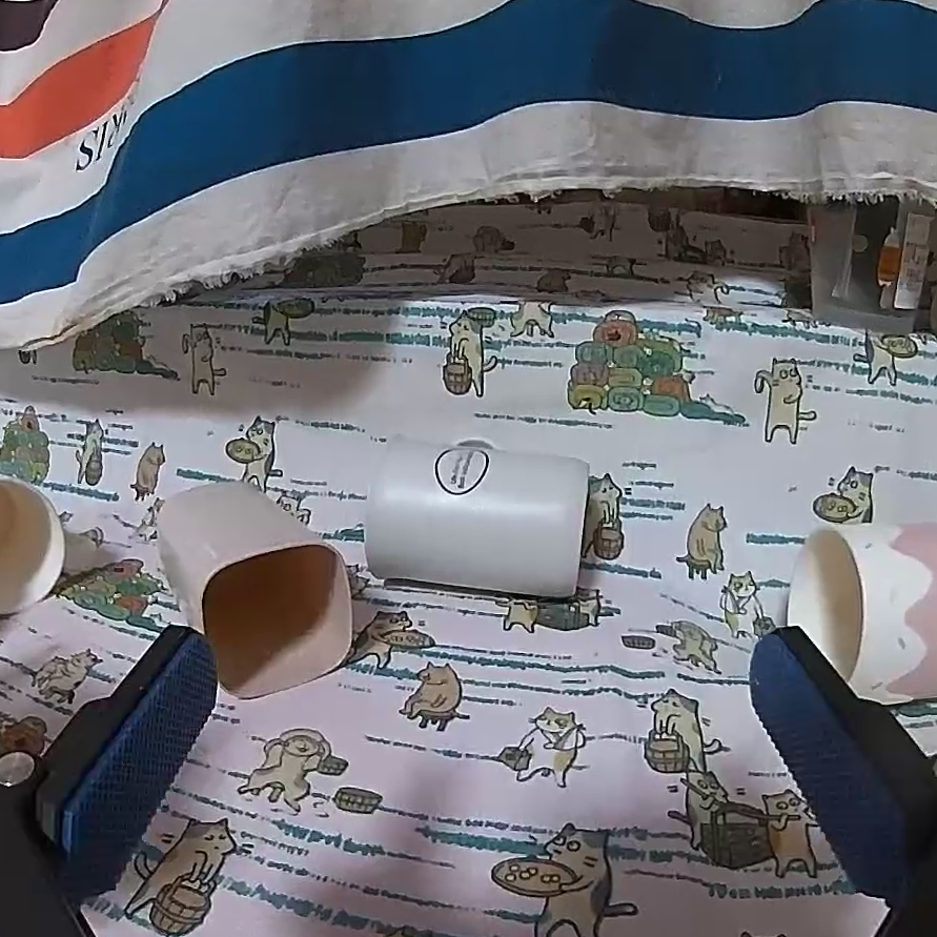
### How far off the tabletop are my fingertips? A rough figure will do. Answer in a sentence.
The fingertips are 11 centimetres off the tabletop.

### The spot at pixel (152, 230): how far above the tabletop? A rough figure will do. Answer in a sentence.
Measured up from the tabletop, the spot at pixel (152, 230) is at 20 centimetres.

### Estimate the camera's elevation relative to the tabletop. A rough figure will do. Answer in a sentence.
The camera is 18 centimetres above the tabletop.

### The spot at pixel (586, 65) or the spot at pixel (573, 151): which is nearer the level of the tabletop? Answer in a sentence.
The one that's lower is the spot at pixel (573, 151).

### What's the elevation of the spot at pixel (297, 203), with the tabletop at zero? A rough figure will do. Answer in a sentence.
Relative to the tabletop, the height of the spot at pixel (297, 203) is 21 centimetres.

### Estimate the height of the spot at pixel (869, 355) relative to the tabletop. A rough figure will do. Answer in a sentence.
Measured up from the tabletop, the spot at pixel (869, 355) is at 14 centimetres.

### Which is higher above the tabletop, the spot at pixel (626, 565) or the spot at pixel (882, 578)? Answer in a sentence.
Of the spot at pixel (626, 565) and the spot at pixel (882, 578), the spot at pixel (882, 578) is higher.

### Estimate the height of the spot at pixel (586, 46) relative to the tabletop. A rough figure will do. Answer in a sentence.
Measured up from the tabletop, the spot at pixel (586, 46) is at 29 centimetres.

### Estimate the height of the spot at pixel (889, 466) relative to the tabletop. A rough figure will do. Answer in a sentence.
The spot at pixel (889, 466) is 7 centimetres above the tabletop.

